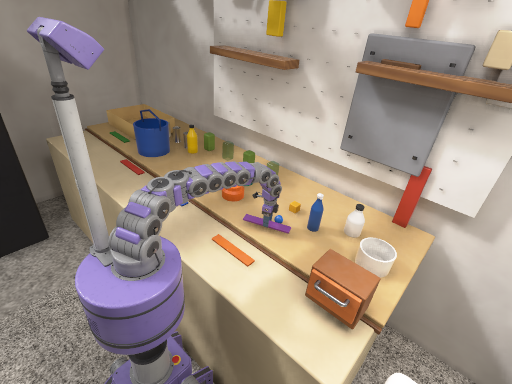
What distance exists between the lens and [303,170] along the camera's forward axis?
2123 millimetres

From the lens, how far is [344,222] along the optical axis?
1.658m

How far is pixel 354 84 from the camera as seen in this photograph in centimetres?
158.3

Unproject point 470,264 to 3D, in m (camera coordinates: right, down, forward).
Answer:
(1.174, 0.397, 1.576)

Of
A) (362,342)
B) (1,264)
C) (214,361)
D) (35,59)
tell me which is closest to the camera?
(362,342)

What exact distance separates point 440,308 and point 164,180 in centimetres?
181.9

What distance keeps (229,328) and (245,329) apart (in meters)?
0.131

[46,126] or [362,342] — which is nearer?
[362,342]

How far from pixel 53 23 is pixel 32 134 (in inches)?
103.91

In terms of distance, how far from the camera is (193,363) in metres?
1.769

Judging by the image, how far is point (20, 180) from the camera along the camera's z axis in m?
2.216

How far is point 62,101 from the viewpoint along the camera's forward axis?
2.471ft

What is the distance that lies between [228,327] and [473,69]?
5.046 feet

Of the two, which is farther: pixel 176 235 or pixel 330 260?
pixel 176 235

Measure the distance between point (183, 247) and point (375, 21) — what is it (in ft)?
4.783

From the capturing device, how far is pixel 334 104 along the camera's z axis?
1.702 metres

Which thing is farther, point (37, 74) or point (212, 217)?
point (37, 74)

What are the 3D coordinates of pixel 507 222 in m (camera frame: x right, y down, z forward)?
(1.220, 0.148, 1.397)

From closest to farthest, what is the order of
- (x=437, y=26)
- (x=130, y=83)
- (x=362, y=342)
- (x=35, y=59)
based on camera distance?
(x=362, y=342) → (x=437, y=26) → (x=35, y=59) → (x=130, y=83)

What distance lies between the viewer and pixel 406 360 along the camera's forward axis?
1.888 meters

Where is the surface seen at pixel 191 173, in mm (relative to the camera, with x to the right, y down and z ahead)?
(-245, -70, 1092)

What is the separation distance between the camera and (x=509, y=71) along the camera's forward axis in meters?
1.140

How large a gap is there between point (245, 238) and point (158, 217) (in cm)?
62.7
